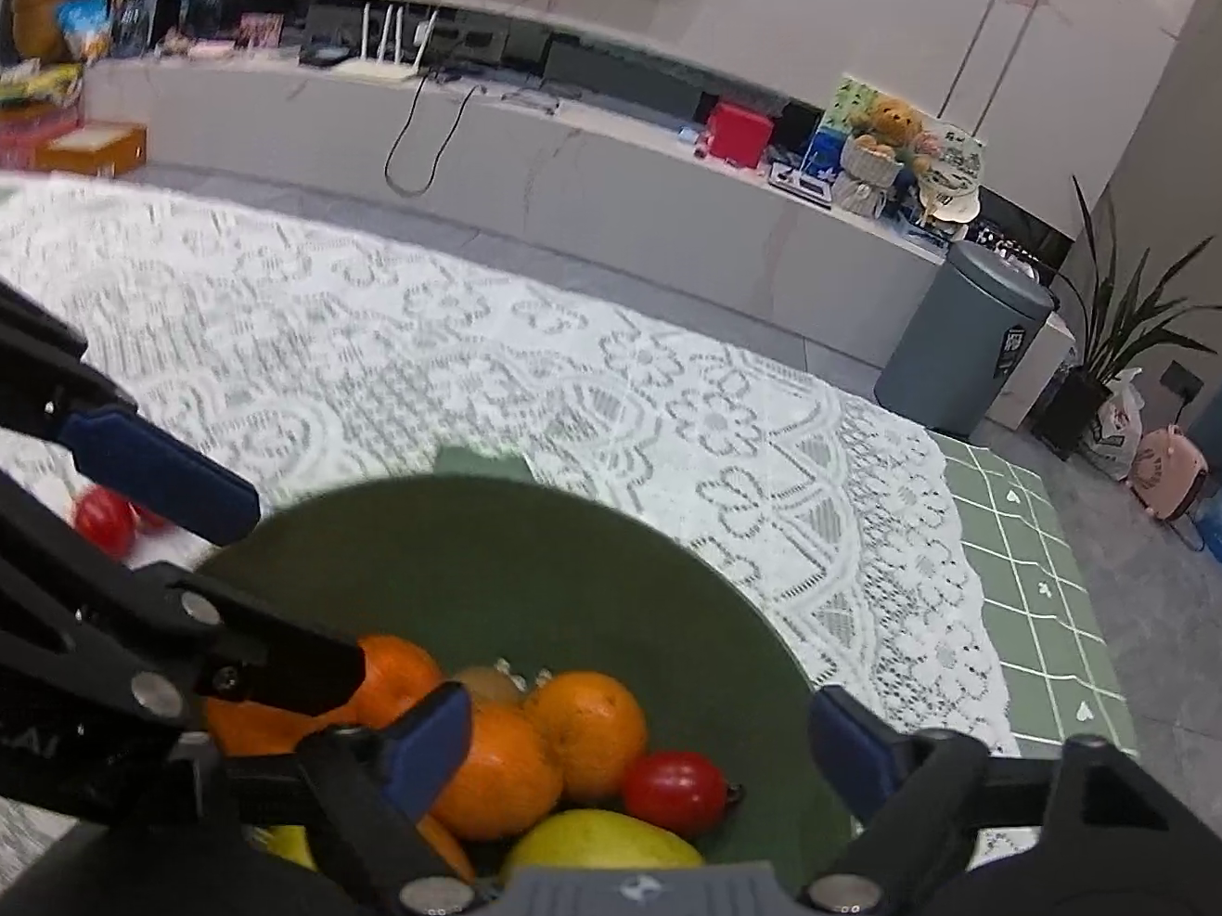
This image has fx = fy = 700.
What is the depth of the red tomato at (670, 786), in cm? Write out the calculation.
Actual size ≈ 3.2 cm
Opposite edges: (629, 770), (726, 809)
Size in the image = √((726 − 629)² + (809 − 770)²) = 105 px
Depth = focal length × actual size / size in the image = 700 × 3.2 / 105 = 21.3 cm
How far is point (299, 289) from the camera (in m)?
0.40
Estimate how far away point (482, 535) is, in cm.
22.3
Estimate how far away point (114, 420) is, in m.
0.11
